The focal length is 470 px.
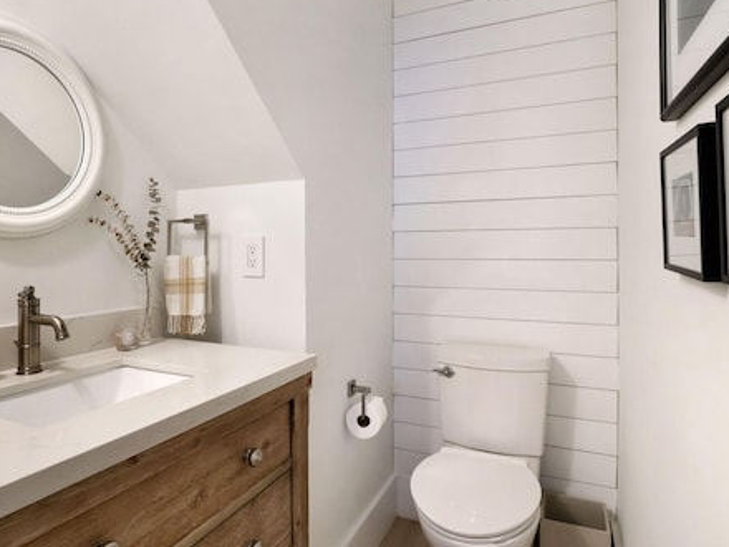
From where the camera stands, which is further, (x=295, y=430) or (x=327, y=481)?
(x=327, y=481)

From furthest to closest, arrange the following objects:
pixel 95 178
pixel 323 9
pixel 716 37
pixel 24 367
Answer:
pixel 323 9 > pixel 95 178 > pixel 24 367 > pixel 716 37

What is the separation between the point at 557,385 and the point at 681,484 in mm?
1061

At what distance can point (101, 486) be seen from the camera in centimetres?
70

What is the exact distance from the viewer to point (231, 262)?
1.54 m

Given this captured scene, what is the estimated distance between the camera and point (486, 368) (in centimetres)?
189

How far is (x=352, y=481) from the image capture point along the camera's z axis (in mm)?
1855

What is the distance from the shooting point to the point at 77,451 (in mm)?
655

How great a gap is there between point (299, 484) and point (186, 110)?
109cm

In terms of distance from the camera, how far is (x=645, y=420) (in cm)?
137

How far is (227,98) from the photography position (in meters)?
1.26

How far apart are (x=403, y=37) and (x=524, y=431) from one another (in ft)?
5.83

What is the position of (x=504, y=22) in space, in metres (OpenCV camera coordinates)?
(0.59, -1.08, 2.04)

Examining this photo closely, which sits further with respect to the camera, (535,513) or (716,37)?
(535,513)

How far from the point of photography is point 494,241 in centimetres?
210

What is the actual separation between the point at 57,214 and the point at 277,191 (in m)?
0.62

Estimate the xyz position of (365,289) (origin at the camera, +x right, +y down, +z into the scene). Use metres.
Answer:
(0.00, 0.06, 1.94)

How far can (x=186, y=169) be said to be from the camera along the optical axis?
59.7 inches

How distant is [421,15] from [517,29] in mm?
434

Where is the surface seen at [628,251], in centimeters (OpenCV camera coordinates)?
(87, -8, 169)

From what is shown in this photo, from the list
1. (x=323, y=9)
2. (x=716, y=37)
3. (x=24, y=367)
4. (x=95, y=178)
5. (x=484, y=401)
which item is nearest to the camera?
(x=716, y=37)

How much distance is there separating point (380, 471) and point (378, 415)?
0.51 metres

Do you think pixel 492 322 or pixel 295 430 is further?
pixel 492 322
